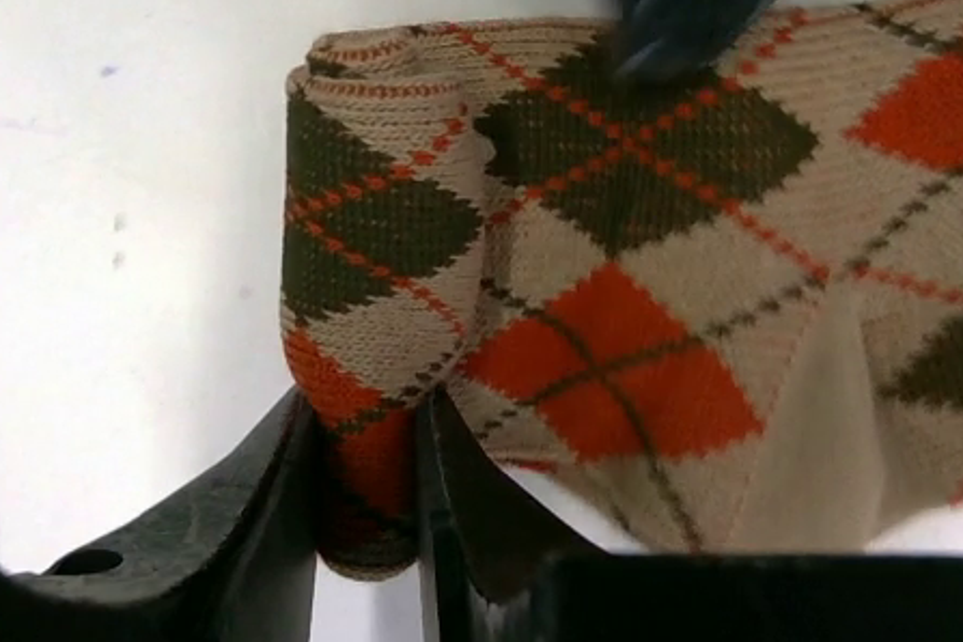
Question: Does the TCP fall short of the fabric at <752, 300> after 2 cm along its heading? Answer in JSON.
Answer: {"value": false}

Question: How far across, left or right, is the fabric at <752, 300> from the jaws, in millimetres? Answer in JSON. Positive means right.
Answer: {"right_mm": 63}

